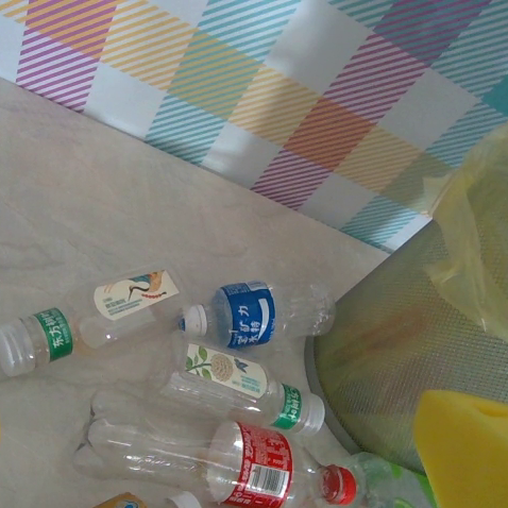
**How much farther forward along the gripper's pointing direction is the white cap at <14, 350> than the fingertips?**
16.9 cm.

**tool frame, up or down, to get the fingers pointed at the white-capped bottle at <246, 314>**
Down.

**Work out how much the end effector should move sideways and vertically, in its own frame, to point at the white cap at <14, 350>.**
13.4 cm to the left, 11.8 cm down.

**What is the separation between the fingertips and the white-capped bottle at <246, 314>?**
31.3 cm.

